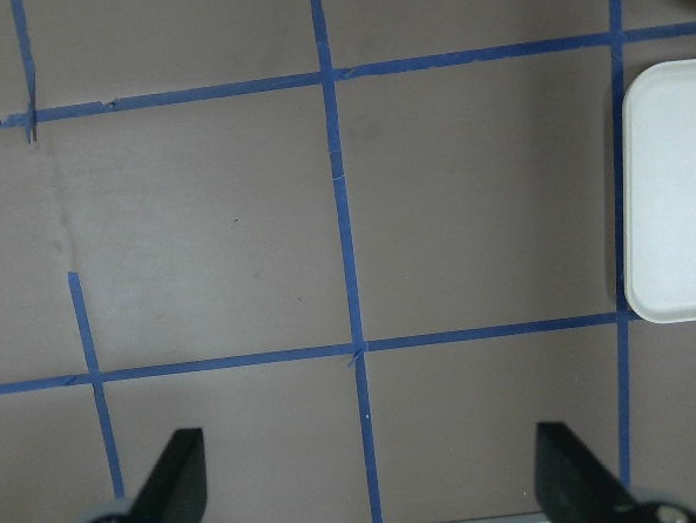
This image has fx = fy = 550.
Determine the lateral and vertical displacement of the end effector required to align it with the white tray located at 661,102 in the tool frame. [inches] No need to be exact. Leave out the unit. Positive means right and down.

11, -5

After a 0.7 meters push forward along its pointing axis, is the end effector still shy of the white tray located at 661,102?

No.

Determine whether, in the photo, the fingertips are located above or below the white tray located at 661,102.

Below.

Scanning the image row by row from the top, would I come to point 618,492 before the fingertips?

No.

